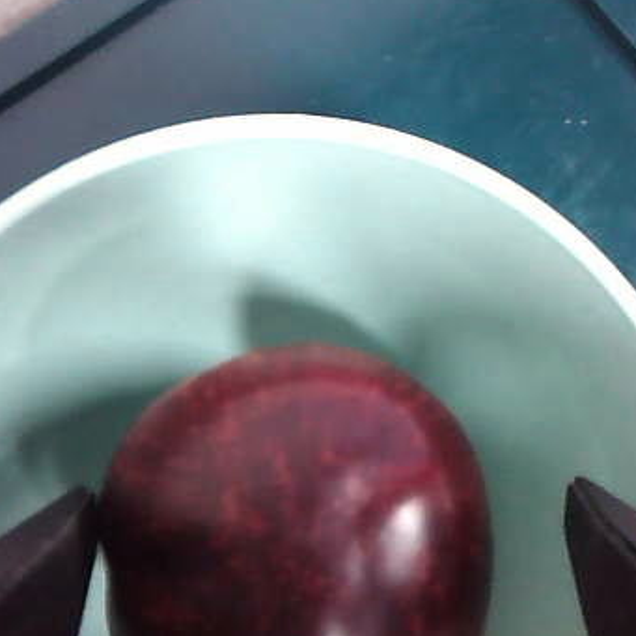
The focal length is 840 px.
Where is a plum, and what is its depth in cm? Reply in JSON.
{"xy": [295, 545], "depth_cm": 10.2}
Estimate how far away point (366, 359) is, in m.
0.122
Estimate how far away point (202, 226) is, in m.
0.141
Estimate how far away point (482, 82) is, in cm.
19.1
